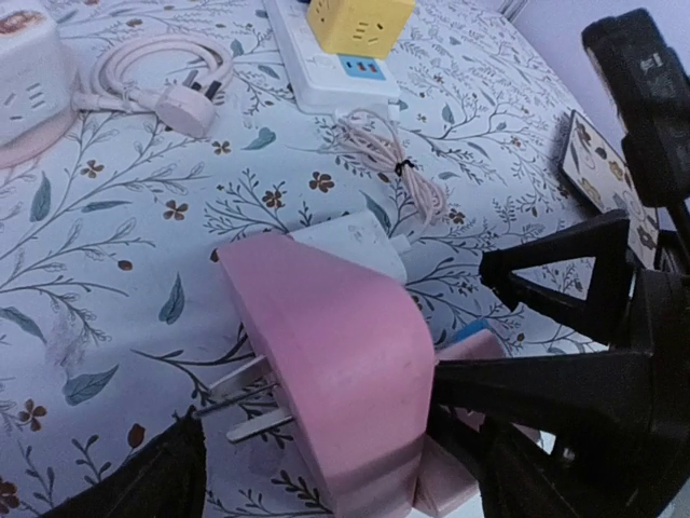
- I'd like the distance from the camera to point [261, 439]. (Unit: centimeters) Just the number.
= 15.4
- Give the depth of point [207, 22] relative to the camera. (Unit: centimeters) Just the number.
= 27.4
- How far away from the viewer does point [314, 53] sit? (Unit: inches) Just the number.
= 9.8
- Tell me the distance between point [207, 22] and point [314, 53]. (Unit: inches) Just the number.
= 4.8
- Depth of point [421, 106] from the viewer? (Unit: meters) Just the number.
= 0.314
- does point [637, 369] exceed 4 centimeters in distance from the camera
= yes
